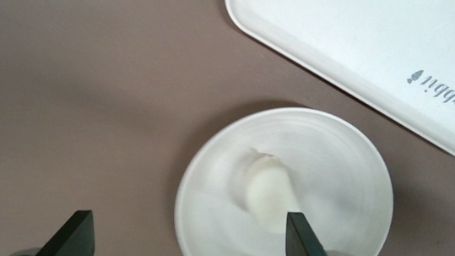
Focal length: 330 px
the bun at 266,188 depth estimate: 303 millimetres.
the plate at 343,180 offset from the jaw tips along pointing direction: 147 millimetres.
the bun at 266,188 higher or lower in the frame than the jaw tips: Higher.
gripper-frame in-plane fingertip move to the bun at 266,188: 62 millimetres to the right and 25 millimetres down.
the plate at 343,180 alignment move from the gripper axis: 137 millimetres to the right and 20 millimetres down.
